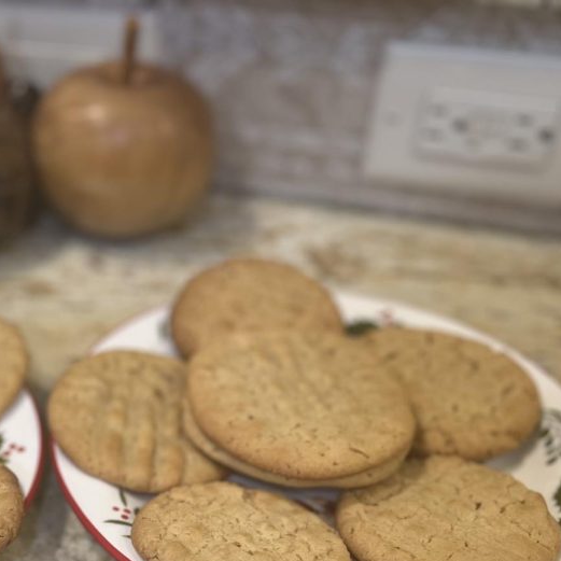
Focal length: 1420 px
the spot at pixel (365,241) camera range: 70.6 cm
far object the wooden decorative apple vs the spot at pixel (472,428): The wooden decorative apple
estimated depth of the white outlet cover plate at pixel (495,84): 65.5 cm
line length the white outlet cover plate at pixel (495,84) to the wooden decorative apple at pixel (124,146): 17.5 cm
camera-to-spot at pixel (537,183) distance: 67.9 cm
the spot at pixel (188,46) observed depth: 70.0 cm
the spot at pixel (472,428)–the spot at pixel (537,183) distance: 20.0 cm
